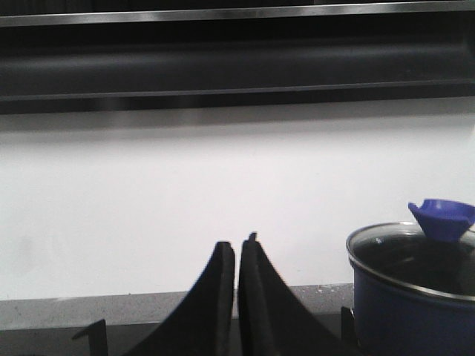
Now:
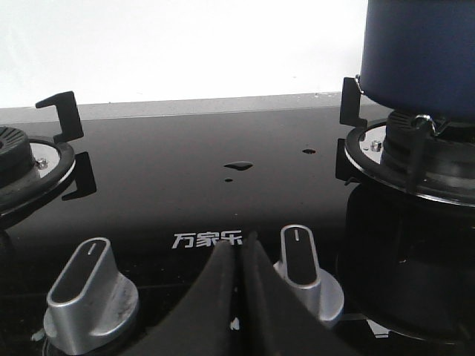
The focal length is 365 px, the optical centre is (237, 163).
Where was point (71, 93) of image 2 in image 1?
[102, 321]
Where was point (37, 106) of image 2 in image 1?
[74, 337]
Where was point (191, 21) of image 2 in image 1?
[207, 225]
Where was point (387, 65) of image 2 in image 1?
[374, 331]
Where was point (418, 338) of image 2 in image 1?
out of view
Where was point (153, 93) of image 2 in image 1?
[170, 284]
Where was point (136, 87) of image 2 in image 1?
[155, 280]
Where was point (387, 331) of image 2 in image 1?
out of view
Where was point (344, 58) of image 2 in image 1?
[342, 255]
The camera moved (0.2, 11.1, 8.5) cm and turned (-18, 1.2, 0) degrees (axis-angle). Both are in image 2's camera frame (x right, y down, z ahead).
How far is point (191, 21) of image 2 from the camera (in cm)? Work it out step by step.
Match in image 1: (207, 225)
Lens distortion: small
Corrected for the turn = (207, 225) rotated by (18, -1.2, 0) degrees = (199, 109)
Disparity in y = 109 − 21 = 88 px
Pixels from centre = 109 − 163 = -54 px
Depth = (focal length × move down − pixels from centre × move ahead) ÷ disparity = (365 × 11.1 − (-54) × 8.5) ÷ 88 = (4051.5 − (-459)) ÷ 88 = 4510.5 ÷ 88 = 51.3 cm
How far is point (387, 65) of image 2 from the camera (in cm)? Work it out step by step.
Match in image 1: (374, 331)
Lens distortion: small
Corrected for the turn = (374, 331) rotated by (18, -1.2, 0) degrees = (354, 205)
Disparity in y = 205 − 65 = 140 px
Pixels from centre = 205 − 163 = 42 px
Depth = (focal length × move down − pixels from centre × move ahead) ÷ disparity = (365 × 11.1 − 42 × 8.5) ÷ 140 = (4051.5 − 357) ÷ 140 = 3694.5 ÷ 140 = 26.4 cm
